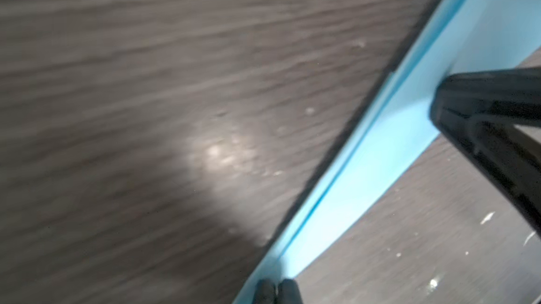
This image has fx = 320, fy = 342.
[request] What's the along-axis gap between the gripper tips and the paper plane at <373, 168>? Use a full sentence.
[reply] Along where the gripper points, the separation between its tips and the paper plane at <373, 168> is 0.9 in.
[request] can u tell if the paper plane at <373, 168> is left or right of gripper
Use a full sentence.
[reply] To line up with the paper plane at <373, 168>, the gripper must shift right.
[request] Tell me the up/down offset of the paper plane at <373, 168> relative to the end effector's line of sight in the wrist image. Use a full sentence.
[reply] For the arm to point straight at the paper plane at <373, 168>, its up/down shift in the gripper's own frame is 1.1 in up.
